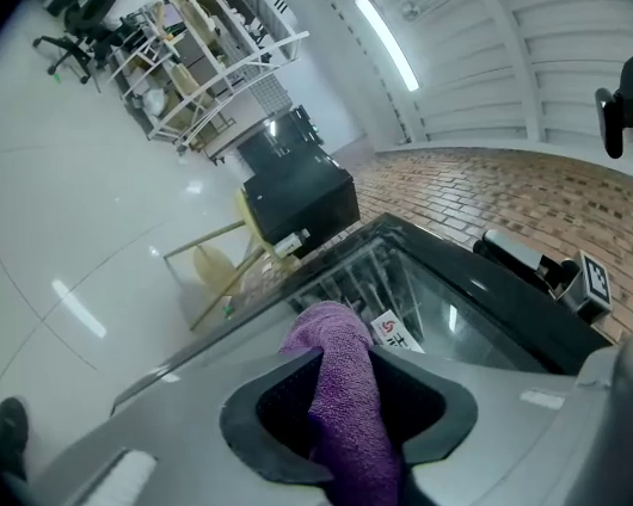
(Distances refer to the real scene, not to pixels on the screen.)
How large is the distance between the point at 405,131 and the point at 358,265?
9.914ft

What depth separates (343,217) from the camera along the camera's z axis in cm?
98.2

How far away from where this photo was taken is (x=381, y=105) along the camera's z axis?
83.32 inches

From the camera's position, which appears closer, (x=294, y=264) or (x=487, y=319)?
(x=487, y=319)

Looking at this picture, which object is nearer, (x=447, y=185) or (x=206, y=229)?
(x=447, y=185)

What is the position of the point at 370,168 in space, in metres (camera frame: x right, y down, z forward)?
(0.667, -1.072, 2.075)

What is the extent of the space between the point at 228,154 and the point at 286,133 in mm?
1255

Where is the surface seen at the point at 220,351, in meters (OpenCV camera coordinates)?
(-0.151, 0.150, 0.245)

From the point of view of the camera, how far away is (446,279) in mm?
133

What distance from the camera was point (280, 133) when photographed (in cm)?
315.4

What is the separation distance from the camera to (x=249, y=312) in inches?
10.41

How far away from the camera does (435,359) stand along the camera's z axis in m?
0.067

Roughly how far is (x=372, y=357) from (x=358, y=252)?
158 millimetres

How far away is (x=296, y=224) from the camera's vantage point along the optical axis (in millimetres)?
833

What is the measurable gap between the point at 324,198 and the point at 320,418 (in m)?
0.781

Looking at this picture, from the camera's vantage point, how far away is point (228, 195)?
2772mm

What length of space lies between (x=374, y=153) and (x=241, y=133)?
2.356 m

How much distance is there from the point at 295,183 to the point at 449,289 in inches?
32.67

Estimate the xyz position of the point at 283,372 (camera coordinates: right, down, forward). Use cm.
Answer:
(-1.5, 5.2, 7.0)

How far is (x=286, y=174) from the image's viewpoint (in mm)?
878

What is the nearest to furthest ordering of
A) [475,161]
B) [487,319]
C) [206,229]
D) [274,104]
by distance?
1. [487,319]
2. [475,161]
3. [206,229]
4. [274,104]

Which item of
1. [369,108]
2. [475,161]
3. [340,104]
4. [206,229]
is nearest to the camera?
[475,161]
